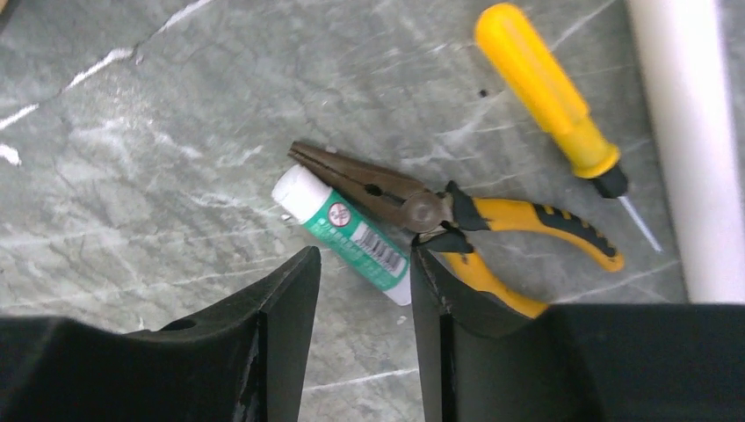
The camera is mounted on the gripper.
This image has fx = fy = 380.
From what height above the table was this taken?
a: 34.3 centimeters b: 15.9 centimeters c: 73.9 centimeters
b: 15.9 centimeters

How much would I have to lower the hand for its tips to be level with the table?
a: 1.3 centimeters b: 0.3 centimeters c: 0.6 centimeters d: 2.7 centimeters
d: 2.7 centimeters

